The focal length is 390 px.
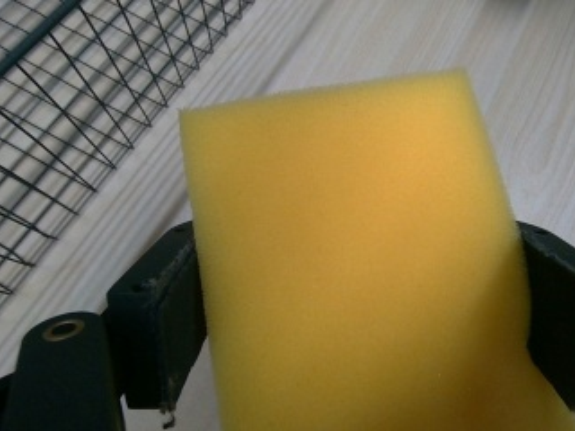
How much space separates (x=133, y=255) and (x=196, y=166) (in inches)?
4.33

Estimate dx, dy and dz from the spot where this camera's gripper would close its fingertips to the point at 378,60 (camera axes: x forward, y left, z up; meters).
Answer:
(0.102, -0.032, 0.094)

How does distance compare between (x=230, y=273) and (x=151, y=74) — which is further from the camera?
(x=151, y=74)

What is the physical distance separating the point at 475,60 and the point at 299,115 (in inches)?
7.13

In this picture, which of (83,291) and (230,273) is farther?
(83,291)

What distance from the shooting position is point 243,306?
0.078 m

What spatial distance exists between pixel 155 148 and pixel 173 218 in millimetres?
37

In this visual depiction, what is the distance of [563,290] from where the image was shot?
2.68 inches

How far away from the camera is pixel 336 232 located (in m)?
0.078

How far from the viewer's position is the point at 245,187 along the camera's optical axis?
0.269 ft

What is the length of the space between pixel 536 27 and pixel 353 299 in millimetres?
238

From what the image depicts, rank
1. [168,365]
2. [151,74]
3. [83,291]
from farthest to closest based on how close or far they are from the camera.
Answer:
[151,74], [83,291], [168,365]

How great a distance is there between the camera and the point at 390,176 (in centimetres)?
8.0

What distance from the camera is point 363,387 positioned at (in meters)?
0.073

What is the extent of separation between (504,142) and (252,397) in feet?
0.620

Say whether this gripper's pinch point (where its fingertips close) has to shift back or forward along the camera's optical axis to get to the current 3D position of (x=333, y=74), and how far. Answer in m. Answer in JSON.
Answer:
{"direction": "forward", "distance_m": 0.098}

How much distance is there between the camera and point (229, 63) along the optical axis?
8.29 inches

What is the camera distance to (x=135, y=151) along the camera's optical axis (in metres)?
0.194

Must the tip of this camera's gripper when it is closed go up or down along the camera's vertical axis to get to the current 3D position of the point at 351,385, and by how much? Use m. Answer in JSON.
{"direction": "down", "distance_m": 0.025}

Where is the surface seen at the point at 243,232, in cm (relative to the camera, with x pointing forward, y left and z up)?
(8.0, 0.9, -0.3)

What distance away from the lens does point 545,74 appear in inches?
8.35

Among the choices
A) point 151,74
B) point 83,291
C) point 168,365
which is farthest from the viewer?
point 151,74

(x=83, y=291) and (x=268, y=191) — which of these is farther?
(x=83, y=291)

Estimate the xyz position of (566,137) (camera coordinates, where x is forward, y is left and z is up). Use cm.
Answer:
(20.0, -15.3, 4.3)

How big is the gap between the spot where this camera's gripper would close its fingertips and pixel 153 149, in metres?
0.124

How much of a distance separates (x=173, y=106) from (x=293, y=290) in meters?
0.155

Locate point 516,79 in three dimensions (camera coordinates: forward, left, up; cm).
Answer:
(21.1, -13.0, 7.7)
